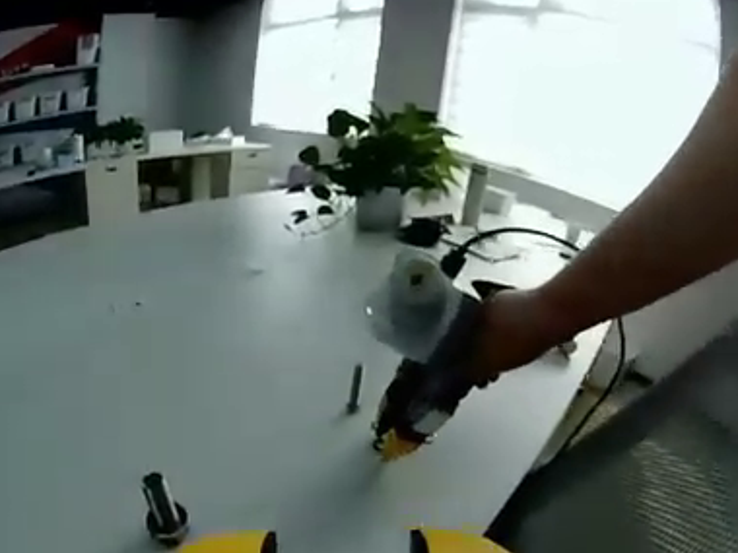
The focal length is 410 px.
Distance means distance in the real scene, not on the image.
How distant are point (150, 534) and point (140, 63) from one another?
608.2cm

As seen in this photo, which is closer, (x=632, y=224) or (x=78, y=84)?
(x=632, y=224)

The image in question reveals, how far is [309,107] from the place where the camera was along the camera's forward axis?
3.758 meters

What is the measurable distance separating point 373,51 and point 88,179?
8.108 ft

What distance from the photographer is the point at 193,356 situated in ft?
1.576

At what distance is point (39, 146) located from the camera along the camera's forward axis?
3866 millimetres

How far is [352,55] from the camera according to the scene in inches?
130.22

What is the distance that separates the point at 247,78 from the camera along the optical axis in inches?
168.69

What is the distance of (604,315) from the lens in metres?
0.262

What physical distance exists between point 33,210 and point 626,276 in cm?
574.0

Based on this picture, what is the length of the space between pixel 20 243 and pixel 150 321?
12.567ft

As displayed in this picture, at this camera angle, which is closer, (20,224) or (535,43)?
(535,43)

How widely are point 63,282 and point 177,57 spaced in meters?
5.657

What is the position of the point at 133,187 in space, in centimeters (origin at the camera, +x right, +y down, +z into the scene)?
(-173.6, -74.3, 268.4)

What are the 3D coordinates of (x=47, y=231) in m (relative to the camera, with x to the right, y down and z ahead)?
(-3.193, -0.616, 3.212)

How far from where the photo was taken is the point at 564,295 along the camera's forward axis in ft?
0.893

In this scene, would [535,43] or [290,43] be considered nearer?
[535,43]

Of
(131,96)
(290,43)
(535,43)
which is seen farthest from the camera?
(131,96)

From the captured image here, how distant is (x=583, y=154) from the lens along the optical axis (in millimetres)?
2211

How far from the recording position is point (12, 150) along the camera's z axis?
3.563 metres

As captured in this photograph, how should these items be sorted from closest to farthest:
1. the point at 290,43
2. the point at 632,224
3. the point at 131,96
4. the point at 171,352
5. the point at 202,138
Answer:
1. the point at 632,224
2. the point at 171,352
3. the point at 202,138
4. the point at 290,43
5. the point at 131,96

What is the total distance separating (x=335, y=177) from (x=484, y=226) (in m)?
0.606

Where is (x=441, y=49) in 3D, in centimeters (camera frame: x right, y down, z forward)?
(51.7, -159.3, 251.4)
